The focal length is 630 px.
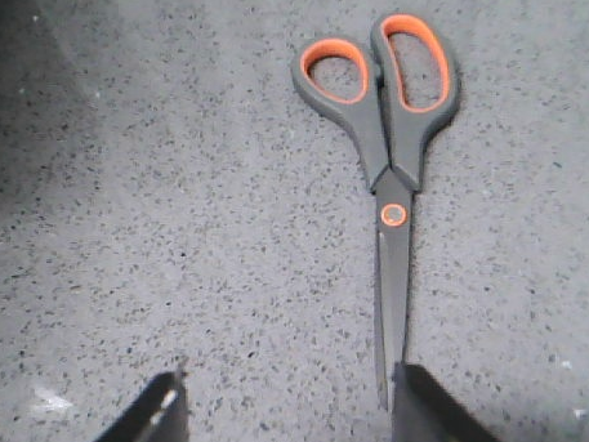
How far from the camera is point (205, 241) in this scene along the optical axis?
0.283 m

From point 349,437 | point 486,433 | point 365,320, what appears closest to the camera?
point 486,433

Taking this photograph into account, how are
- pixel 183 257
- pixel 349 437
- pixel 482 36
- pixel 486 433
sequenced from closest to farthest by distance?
pixel 486 433 → pixel 349 437 → pixel 183 257 → pixel 482 36

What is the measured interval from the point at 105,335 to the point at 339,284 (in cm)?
10.1

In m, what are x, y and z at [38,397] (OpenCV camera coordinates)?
(-0.103, 0.071, 0.251)

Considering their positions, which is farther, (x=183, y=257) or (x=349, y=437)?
(x=183, y=257)

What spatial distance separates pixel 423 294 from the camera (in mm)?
264

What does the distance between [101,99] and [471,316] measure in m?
0.213

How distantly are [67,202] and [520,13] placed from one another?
25.2cm

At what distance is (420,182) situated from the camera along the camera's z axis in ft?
0.942

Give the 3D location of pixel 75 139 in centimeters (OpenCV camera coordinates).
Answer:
(-10.9, -4.0, 31.7)

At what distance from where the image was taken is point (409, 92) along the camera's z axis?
0.319 m

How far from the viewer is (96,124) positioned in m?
0.322

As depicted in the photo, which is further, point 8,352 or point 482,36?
point 482,36

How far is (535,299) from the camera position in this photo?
0.853 ft

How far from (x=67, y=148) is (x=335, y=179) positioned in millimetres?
134

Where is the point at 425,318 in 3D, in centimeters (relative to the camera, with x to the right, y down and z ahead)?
(5.4, 4.0, 25.8)

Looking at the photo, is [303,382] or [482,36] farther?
[482,36]

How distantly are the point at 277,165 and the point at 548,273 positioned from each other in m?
0.129

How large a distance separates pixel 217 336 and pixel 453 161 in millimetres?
136

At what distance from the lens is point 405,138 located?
29.3 centimetres

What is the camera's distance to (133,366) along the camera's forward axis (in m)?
0.255

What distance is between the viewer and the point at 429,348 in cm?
25.2
